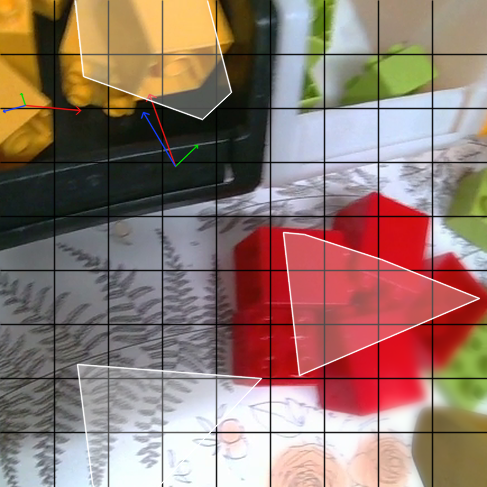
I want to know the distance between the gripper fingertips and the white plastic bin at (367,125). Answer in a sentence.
The white plastic bin at (367,125) is located 0.154 m from the end effector's fingertips.
